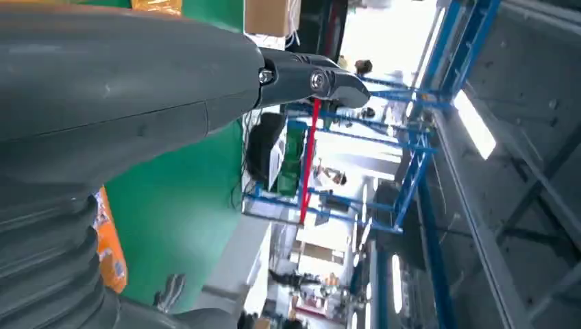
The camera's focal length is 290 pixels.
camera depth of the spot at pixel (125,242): 52 cm.
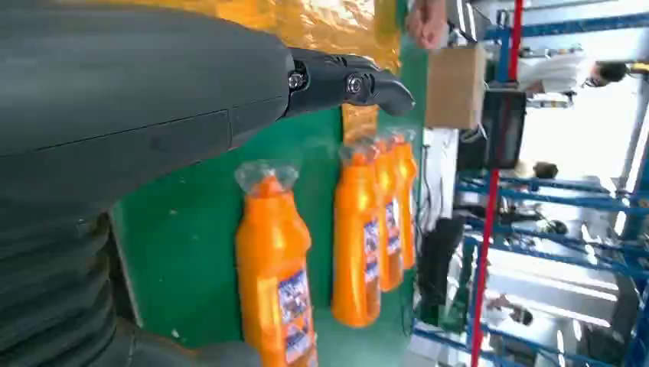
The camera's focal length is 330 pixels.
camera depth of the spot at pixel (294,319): 35 cm.
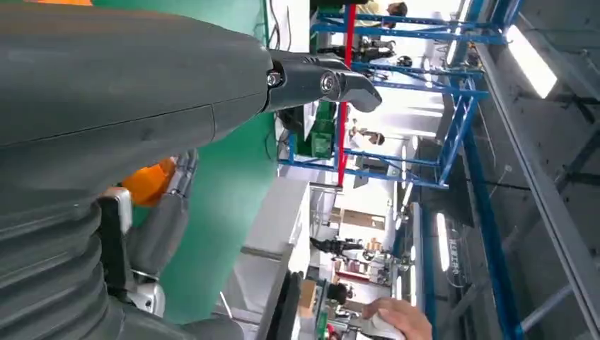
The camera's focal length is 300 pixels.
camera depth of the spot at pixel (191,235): 64 cm.
